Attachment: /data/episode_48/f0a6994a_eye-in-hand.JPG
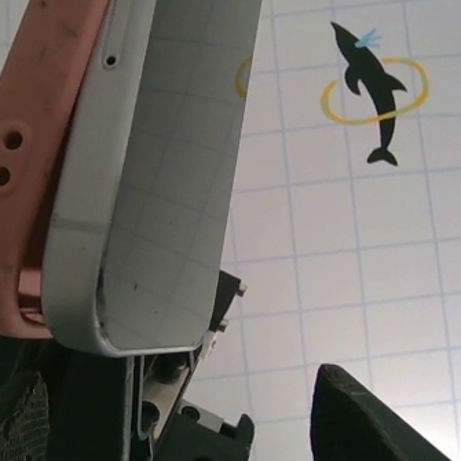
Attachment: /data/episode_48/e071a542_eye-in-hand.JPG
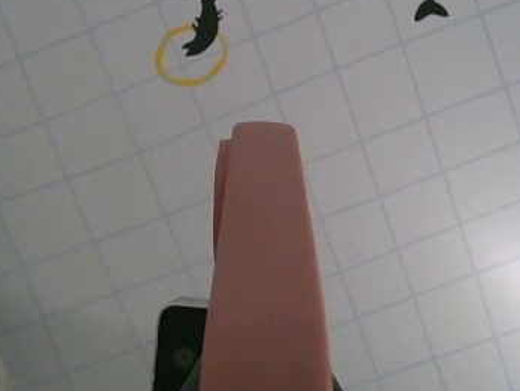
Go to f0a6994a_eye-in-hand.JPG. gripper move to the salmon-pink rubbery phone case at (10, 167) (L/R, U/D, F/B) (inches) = 0.8 left; 1.9 up; 0.4 back
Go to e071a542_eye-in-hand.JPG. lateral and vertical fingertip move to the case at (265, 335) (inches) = 0.0 right; 0.8 up
